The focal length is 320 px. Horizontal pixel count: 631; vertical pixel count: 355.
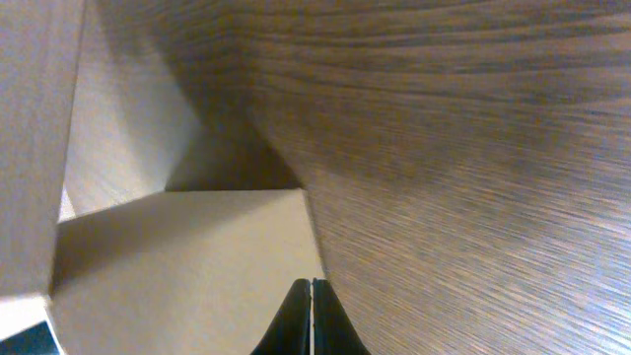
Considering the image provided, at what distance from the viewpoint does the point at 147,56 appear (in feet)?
0.75

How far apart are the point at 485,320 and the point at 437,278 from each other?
2.0 centimetres

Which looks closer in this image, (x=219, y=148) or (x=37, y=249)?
(x=37, y=249)

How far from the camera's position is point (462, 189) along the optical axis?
99mm

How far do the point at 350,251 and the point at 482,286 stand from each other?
5.5 cm

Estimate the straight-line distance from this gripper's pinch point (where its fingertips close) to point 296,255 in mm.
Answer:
55

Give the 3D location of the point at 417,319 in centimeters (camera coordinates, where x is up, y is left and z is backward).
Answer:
(-5.7, -4.2, -12.7)

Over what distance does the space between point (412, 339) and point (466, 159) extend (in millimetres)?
83

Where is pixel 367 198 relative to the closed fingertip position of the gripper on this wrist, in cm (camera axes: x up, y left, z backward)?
(2.6, -2.2, -3.2)

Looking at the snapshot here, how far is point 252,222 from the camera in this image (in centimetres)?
13.8

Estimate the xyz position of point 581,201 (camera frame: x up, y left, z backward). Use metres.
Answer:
(-0.006, -0.067, -0.079)

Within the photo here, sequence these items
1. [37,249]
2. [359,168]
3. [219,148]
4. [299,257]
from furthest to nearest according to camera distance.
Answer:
1. [219,148]
2. [299,257]
3. [359,168]
4. [37,249]

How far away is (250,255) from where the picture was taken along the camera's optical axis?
5.35 inches

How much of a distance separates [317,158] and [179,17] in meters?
0.12

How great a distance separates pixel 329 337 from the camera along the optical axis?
61mm

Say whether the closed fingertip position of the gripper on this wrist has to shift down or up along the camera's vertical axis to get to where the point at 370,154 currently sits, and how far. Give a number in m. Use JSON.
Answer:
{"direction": "up", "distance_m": 0.043}

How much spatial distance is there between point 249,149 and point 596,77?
142 mm

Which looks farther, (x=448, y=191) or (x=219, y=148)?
(x=219, y=148)

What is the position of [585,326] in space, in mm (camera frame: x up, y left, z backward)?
(-41, -75, -87)

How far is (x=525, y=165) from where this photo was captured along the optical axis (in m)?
0.09

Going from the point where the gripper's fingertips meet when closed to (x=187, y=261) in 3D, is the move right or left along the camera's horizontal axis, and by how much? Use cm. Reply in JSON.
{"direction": "left", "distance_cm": 4.6}

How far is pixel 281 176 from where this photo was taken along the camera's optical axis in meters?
0.16

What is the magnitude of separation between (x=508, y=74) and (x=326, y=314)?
0.07 metres

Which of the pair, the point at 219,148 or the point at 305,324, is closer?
the point at 305,324

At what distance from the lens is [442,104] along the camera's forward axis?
0.314 ft

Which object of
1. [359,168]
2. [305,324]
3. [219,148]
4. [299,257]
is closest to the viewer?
[305,324]

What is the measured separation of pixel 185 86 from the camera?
0.665 feet
